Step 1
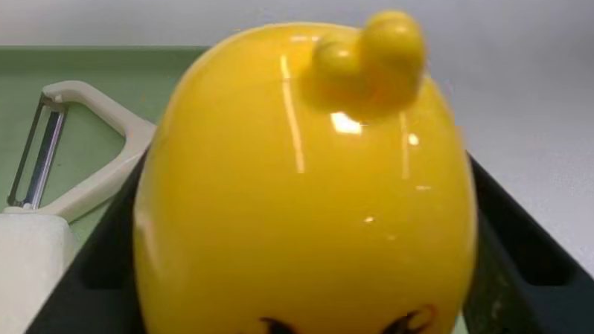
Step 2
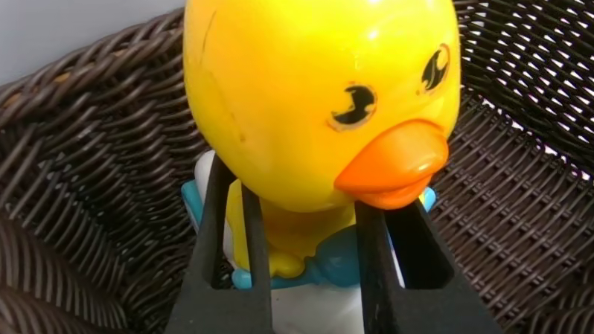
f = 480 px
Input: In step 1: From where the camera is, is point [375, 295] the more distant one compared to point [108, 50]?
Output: No.
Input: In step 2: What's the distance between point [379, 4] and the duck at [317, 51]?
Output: Around 1.5 cm.
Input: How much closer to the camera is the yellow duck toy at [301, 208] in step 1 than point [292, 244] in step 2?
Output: 7.8 cm.
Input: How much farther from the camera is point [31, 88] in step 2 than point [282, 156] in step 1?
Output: 8.3 cm.
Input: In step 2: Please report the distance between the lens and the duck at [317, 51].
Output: Around 7.6 cm.
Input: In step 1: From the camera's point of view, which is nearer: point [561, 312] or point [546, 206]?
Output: Point [561, 312].
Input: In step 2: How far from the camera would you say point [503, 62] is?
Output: Around 27.7 cm.
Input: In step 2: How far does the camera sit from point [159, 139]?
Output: Around 18.9 cm.
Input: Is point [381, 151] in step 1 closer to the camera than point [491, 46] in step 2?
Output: Yes.
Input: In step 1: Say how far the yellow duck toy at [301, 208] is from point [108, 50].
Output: Around 17.7 cm.
